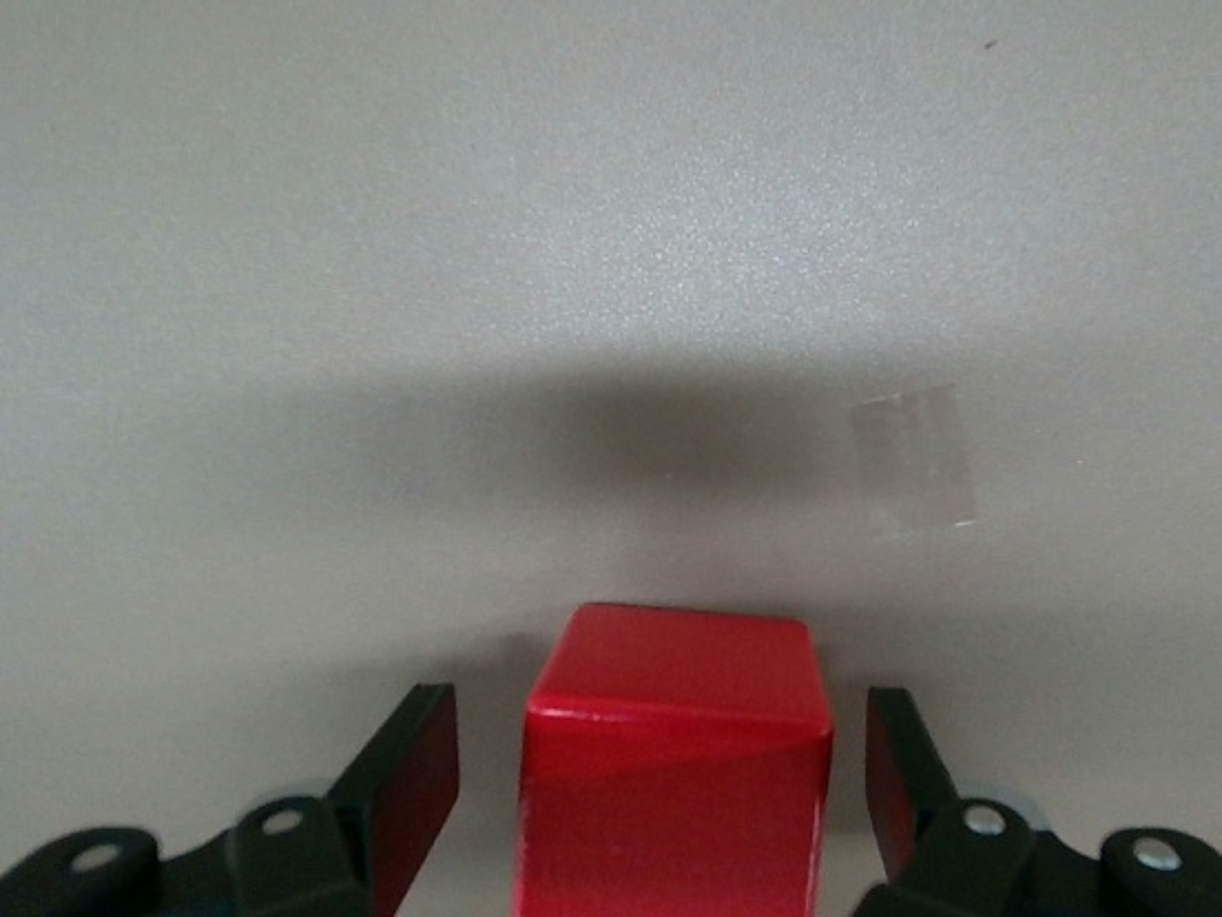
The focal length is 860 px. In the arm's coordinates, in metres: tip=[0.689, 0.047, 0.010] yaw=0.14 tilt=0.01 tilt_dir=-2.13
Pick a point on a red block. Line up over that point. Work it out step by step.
Red block: pixel (678, 754)
Going straight down, the gripper lands at: (661, 719)
Error right in the image ≈ 0.005 m
Error up in the image ≈ 0.008 m, after correcting for the viewing angle (in raw pixels, the point is below the landing spot)
Image right, in the arm's axes = (cos(yaw), sin(yaw)) = (cos(0.14), sin(0.14)) = (0.990, 0.140)
Image up, in the arm's axes = (-sin(yaw), cos(yaw)) = (-0.140, 0.990)
Move = error right × image right + error up × image up = 0.005 × (0.990, 0.140) + 0.008 × (-0.140, 0.990) = (0.004, 0.009) m
New position = tip + move = (0.689, 0.047) + (0.004, 0.009) = (0.693, 0.056) m
Length of the move = √(0.004² + 0.009²) = 0.010 m
Already lined up (within 0.02 m)? 0.010 < 0.02, so yes
